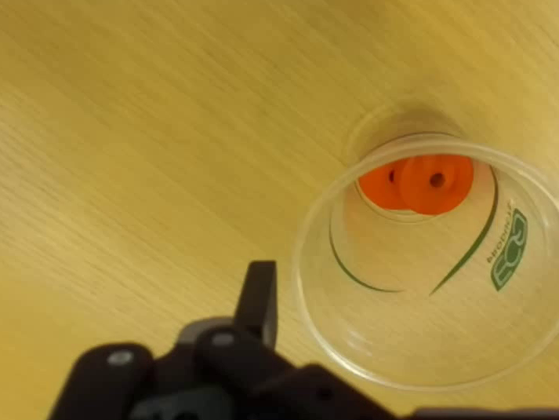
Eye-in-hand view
- What's the depth of the orange disc at x=436, y=184 in this frame?
(1) 5.5 inches (2) 21.2 inches (3) 10.8 inches (4) 2.8 inches
- 3
- How far away does the spot at pixel x=454, y=34 sit from the point where this was shot?
(1) 10.1 inches (2) 16.5 inches
- 1
- Along the viewing direction, how far away is the spot at pixel x=158, y=289?
(1) 5.8 inches (2) 8.7 inches (3) 13.2 inches (4) 3.9 inches
- 3
- quick q: the spot at pixel x=427, y=12 farther from cam than the spot at pixel x=397, y=343?
(1) No (2) Yes
- 1
- Measure the orange disc at x=436, y=184 to the spot at pixel x=158, y=289, straight line.
(1) 0.9 inches (2) 1.8 inches (3) 3.4 inches (4) 6.6 inches
- 4
- What is the distance between the camera and the spot at pixel x=229, y=157?
(1) 11.6 inches (2) 21.6 inches
- 1
